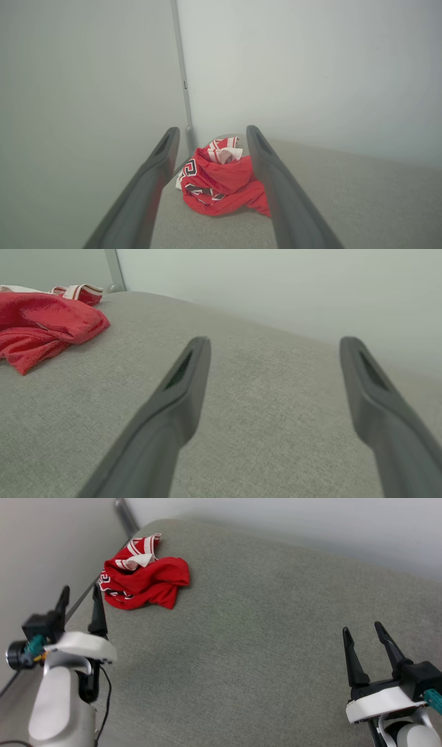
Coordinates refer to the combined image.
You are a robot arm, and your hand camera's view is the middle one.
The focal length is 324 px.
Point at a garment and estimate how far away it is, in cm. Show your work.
Pixel: (23, 321)
Edge pixels: (29, 371), (32, 290)
Span in pixels = √((32 - 29)² + (371 - 290)²) = 81 px
Real span ≈ 10.1 cm
Distance from the camera = focal length × real span / span in pixels = 324 × 10.1 / 81 = 40.4 cm
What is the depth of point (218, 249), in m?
0.721
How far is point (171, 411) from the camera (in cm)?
7.9
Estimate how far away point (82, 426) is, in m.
0.301
